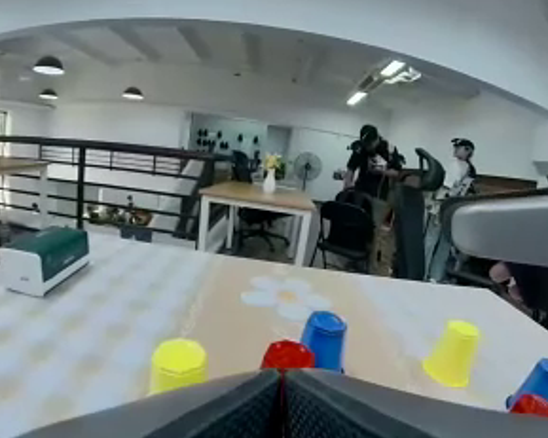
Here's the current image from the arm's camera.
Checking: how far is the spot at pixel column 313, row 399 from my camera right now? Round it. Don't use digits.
eight centimetres
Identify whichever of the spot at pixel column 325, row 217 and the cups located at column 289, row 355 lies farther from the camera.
the spot at pixel column 325, row 217
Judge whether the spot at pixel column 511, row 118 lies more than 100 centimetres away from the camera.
yep
